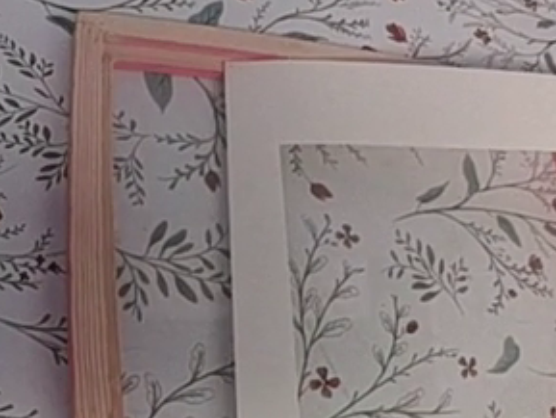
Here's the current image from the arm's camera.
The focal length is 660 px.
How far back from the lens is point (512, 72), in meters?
0.412 m
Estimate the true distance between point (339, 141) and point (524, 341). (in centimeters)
15.1 cm
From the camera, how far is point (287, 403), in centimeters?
27.8 cm
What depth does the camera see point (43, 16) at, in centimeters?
31.2 cm
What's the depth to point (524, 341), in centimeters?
34.3 cm
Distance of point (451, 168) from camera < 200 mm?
no
